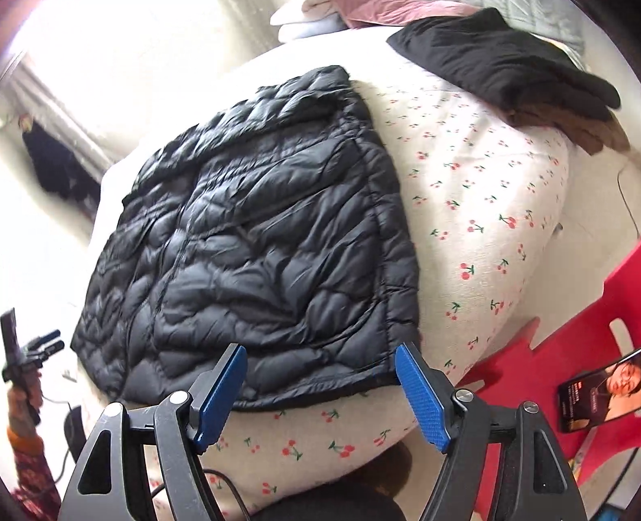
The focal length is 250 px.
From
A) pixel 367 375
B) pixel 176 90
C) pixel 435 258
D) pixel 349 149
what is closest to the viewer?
pixel 367 375

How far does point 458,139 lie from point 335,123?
0.177 m

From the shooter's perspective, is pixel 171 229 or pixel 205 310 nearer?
pixel 205 310

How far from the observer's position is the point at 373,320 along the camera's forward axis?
17.0 centimetres

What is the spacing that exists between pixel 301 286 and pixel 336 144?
16.7 centimetres

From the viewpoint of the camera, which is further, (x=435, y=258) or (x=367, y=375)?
(x=435, y=258)

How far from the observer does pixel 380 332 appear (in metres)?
0.164

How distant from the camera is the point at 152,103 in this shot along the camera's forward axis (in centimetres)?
179.9

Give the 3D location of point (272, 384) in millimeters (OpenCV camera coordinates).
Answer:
(-36, 93, 171)

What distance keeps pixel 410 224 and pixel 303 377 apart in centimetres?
16.9

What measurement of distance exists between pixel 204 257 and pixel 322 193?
0.152 meters

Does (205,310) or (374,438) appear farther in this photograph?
(205,310)

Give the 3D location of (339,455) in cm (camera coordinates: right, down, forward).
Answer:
(1.5, 15.3, 15.5)

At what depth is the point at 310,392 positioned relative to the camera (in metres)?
0.160

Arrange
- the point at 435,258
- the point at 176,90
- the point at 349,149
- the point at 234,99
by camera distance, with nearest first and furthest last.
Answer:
the point at 435,258 < the point at 349,149 < the point at 234,99 < the point at 176,90

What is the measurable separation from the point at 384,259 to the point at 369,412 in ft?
0.387

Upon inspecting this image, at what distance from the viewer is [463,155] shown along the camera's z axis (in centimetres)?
25.5

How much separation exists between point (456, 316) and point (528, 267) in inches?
4.20

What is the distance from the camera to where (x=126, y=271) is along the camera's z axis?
13.51 inches

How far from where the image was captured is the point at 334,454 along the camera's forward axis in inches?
6.09

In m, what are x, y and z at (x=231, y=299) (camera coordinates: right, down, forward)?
(-0.080, 0.034, 0.214)

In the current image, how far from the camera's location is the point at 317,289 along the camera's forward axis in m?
0.194

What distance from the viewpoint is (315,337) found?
0.585ft
